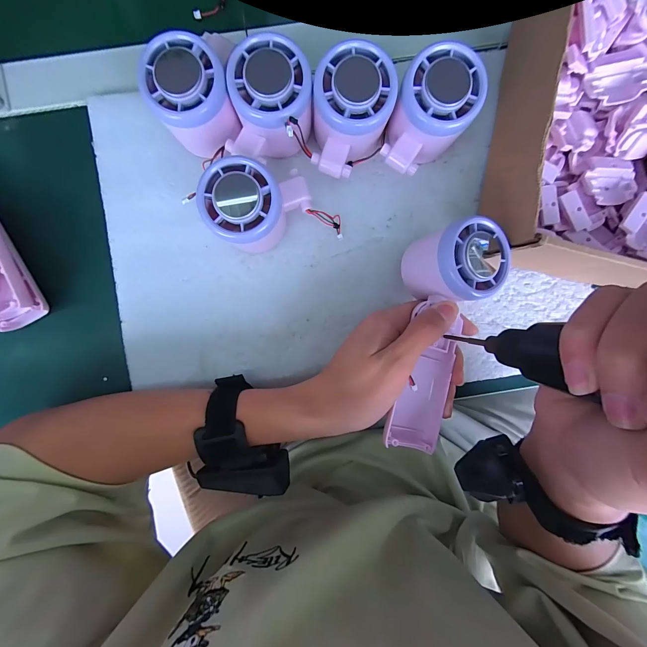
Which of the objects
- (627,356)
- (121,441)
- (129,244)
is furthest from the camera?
(129,244)

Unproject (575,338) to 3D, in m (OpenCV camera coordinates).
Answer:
(0.095, 0.006, 0.113)

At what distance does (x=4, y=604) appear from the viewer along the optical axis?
0.148 meters

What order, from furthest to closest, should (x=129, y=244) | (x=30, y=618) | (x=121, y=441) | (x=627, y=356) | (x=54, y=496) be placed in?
1. (x=129, y=244)
2. (x=121, y=441)
3. (x=54, y=496)
4. (x=30, y=618)
5. (x=627, y=356)

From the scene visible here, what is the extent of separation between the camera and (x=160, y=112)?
0.650 ft

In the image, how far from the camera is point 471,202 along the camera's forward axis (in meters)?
0.256

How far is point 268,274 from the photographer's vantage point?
253 mm

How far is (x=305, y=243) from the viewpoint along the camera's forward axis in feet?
0.832

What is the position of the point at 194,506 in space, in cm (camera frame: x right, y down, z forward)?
(-15.7, 22.3, 36.5)

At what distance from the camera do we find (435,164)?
9.95 inches

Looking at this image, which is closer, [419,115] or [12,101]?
[419,115]

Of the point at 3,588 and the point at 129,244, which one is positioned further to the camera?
the point at 129,244

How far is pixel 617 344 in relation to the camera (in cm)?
10.1

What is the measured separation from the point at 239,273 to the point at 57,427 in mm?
163

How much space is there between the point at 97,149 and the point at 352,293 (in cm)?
23.8

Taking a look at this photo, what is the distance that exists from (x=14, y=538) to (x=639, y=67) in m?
0.488

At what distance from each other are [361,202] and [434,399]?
0.553 feet

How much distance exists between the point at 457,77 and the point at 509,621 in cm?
35.8

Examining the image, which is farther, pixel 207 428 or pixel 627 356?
pixel 207 428

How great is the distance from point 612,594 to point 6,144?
58.4 centimetres

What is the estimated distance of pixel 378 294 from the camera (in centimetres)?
25.6

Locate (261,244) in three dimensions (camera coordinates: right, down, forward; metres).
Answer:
(-0.052, -0.066, 0.250)

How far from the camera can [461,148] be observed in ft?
0.829
